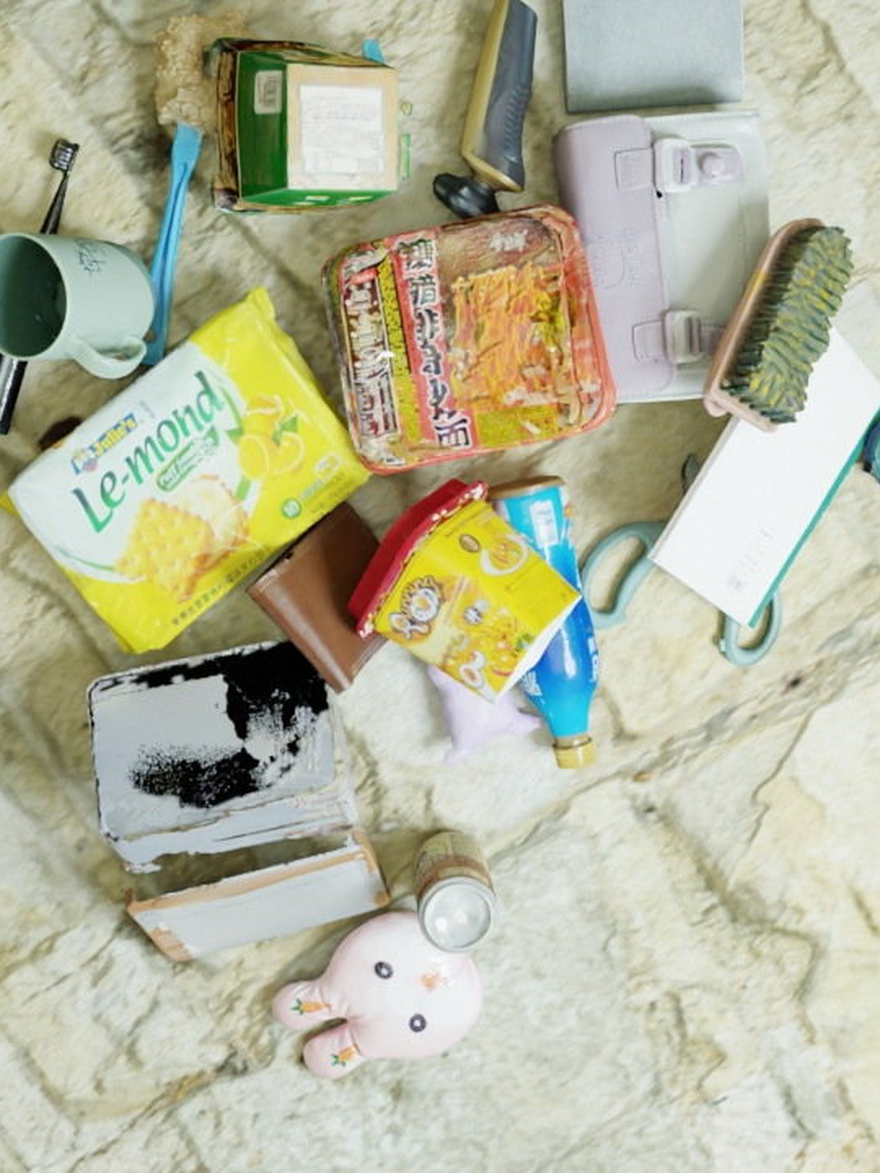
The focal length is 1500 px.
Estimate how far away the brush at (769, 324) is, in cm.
100.2
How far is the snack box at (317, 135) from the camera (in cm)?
100.4
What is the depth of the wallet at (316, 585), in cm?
107.4
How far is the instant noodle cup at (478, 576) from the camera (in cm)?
104.3
